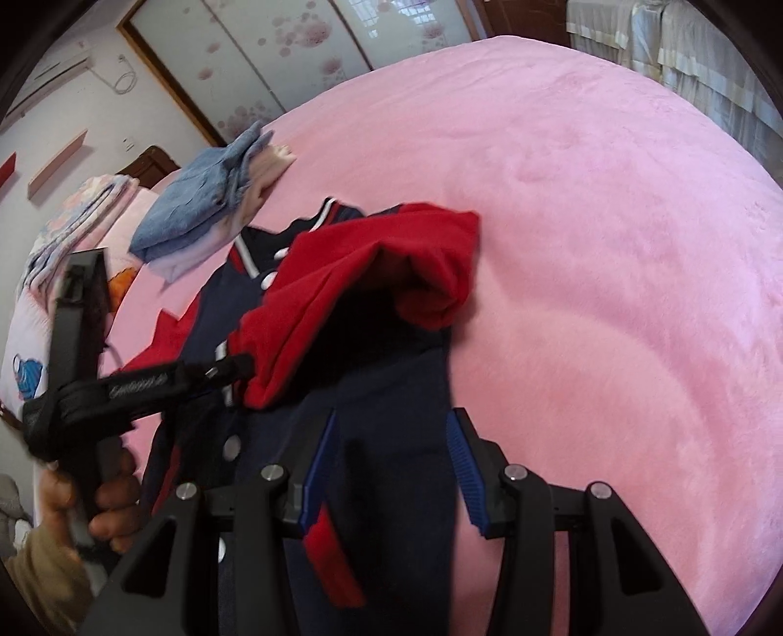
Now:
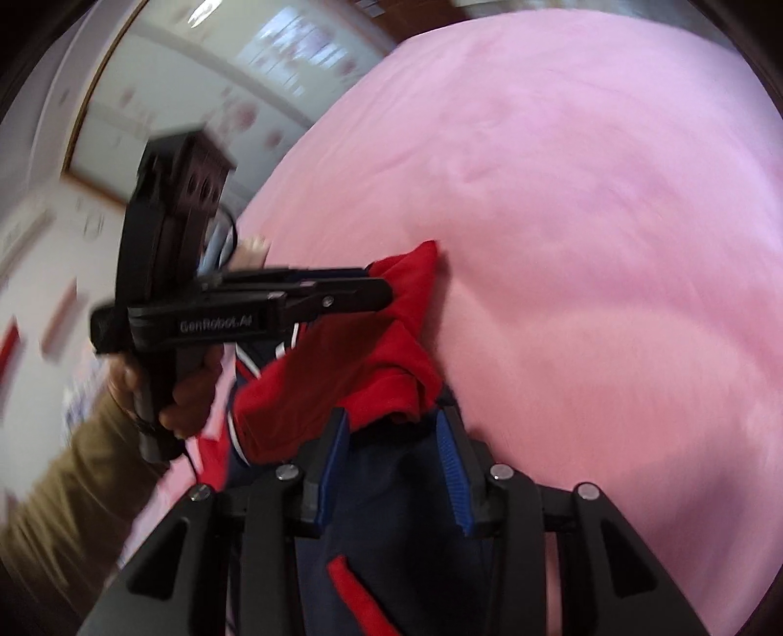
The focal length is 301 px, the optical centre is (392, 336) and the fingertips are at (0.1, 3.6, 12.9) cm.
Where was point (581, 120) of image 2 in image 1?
[634, 179]
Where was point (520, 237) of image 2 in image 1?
[549, 240]
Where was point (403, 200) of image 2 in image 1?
[454, 169]
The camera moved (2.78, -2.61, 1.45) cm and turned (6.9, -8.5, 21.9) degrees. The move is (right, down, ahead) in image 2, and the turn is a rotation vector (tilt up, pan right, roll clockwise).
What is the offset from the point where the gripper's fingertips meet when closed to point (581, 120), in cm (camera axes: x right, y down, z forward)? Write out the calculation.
Match in image 1: (634, 179)
Lens distortion: too large to triangulate
Depth ≈ 13.1 cm
Right of the camera ≈ 12.7 cm
Down from the camera ≈ -14.6 cm
From the fingertips = (right, down, depth) − fingertips = (12.7, -14.6, 13.1) − (0.1, 3.6, 12.9) = (12.6, -18.2, 0.2) cm
Between the fingers? no
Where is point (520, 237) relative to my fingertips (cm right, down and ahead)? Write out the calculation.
Match in image 1: (549, 240)
Lens distortion: too large to triangulate
Depth ≈ 14.5 cm
Right of the camera ≈ 6.9 cm
Down from the camera ≈ -5.4 cm
From the fingertips = (right, down, depth) − fingertips = (6.9, -5.4, 14.5) − (0.1, 3.6, 12.9) = (6.8, -9.0, 1.6) cm
Between the fingers? no
